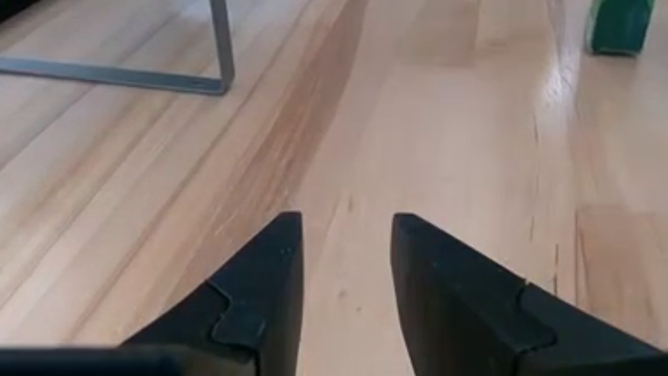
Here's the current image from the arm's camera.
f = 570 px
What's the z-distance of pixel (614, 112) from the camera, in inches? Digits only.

11.1

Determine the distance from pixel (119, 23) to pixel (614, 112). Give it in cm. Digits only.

32.0

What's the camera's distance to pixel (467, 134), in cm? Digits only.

27.0

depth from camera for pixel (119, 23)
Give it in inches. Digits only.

15.2

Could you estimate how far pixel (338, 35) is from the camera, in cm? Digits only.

35.8

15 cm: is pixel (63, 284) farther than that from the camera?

yes

